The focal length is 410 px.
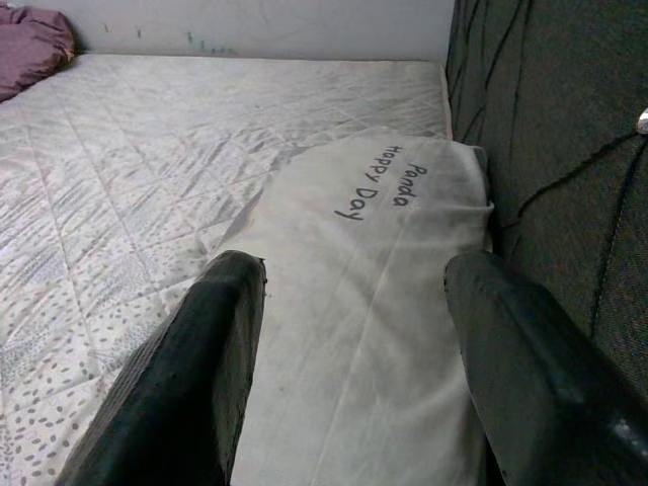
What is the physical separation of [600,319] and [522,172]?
19.5 cm

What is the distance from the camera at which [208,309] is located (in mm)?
71

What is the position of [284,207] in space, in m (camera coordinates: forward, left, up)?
(0.452, 0.046, 0.036)

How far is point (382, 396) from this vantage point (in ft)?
0.921

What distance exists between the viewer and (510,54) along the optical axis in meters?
0.470

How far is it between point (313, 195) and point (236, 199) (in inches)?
12.85

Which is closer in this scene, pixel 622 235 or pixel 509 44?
pixel 622 235

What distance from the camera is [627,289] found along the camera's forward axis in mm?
204

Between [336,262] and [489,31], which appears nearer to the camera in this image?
[336,262]

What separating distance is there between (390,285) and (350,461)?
144 mm

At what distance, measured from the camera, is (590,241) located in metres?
0.243

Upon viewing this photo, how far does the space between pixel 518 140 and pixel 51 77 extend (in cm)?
141.4

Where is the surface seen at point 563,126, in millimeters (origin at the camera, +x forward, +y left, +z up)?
(300, -172, 83)

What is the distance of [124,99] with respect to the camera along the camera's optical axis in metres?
1.122

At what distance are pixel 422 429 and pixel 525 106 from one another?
30.8 cm

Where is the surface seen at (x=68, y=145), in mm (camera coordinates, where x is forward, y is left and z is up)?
(937, 586, 216)

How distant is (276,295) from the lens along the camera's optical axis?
1.170ft

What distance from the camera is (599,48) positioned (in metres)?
0.261

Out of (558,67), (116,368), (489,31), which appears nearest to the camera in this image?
(558,67)

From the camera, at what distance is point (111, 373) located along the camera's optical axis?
0.496m

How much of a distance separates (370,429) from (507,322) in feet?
0.724

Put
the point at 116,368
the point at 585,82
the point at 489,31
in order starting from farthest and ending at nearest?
the point at 489,31 > the point at 116,368 > the point at 585,82

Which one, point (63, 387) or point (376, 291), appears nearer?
point (376, 291)
